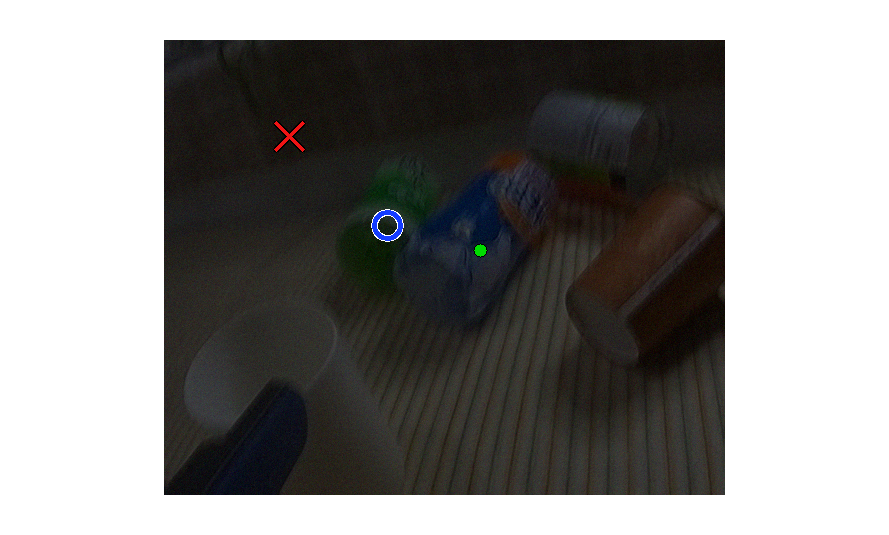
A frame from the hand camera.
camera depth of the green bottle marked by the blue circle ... 356 mm
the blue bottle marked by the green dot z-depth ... 311 mm
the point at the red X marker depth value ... 514 mm
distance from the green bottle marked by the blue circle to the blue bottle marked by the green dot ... 78 mm
